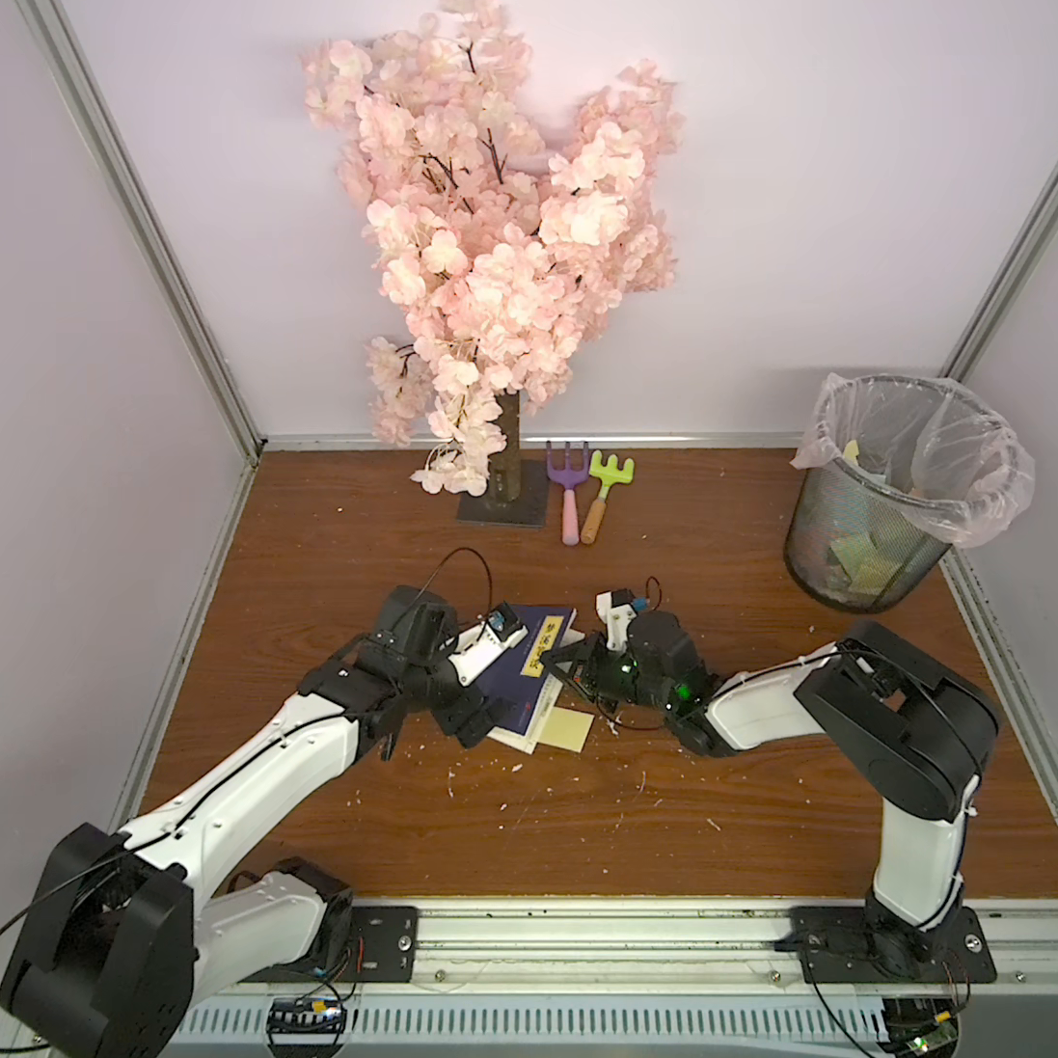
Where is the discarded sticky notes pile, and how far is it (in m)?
(870, 572), 0.917 m
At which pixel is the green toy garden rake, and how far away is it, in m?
(607, 475), 1.189 m
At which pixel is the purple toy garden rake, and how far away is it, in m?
(568, 476), 1.187 m
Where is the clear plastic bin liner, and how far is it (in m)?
(935, 452), 0.949 m
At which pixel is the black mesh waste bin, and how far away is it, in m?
(851, 543), 0.941 m
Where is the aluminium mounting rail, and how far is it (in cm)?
(479, 976), 74.0 cm
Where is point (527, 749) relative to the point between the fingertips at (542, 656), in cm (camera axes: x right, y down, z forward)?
-2.0, 11.3, -2.7
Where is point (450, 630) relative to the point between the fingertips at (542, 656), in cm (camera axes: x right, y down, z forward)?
-10.4, -5.6, -12.0
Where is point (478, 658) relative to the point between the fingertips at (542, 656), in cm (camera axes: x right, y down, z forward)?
-6.9, -3.3, -16.0
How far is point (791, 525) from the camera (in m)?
1.050
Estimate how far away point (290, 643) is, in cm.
99.9
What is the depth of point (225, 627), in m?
1.024
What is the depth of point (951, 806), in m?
0.483
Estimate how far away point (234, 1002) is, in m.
0.728
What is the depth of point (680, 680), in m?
0.746
